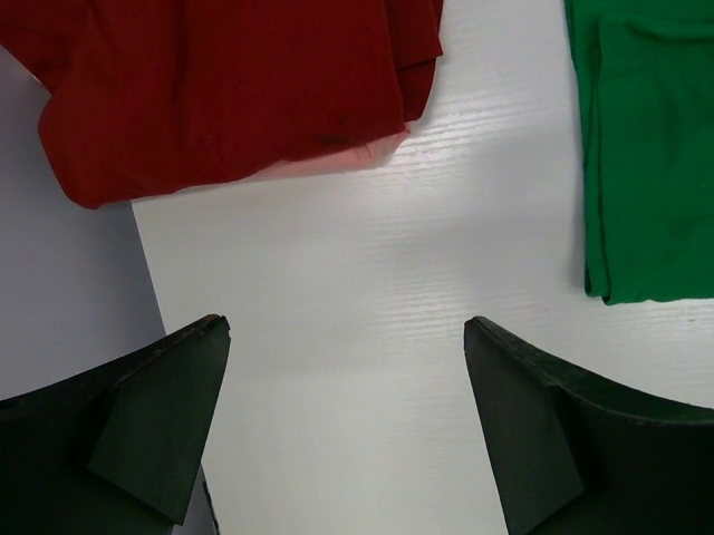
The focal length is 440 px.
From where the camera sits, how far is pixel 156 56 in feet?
0.72

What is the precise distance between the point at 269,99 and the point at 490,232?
0.15 metres

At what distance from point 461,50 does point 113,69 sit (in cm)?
19.1

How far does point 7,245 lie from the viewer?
0.871 feet

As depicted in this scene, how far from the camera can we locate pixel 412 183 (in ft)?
0.88

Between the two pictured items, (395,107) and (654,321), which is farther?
(654,321)

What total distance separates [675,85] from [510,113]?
3.13 inches

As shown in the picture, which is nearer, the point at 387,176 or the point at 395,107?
the point at 395,107

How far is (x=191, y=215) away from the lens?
315 millimetres

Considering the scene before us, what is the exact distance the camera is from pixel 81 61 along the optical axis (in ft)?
0.80

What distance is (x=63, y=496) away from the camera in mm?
69

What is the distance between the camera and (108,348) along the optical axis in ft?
1.08

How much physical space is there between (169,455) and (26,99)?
0.950 ft

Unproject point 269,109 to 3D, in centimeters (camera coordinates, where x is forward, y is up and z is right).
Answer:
(22.1, 8.3, -4.6)

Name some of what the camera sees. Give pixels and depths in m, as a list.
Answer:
- wall [56, 301]: 0.292 m
- red shirt [223, 89]: 0.224 m
- pink shirt [336, 162]: 0.252 m

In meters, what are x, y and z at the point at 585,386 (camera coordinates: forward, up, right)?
(0.083, -0.022, 0.043)

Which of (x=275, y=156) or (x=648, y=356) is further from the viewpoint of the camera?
(x=648, y=356)

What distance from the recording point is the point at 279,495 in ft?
1.18
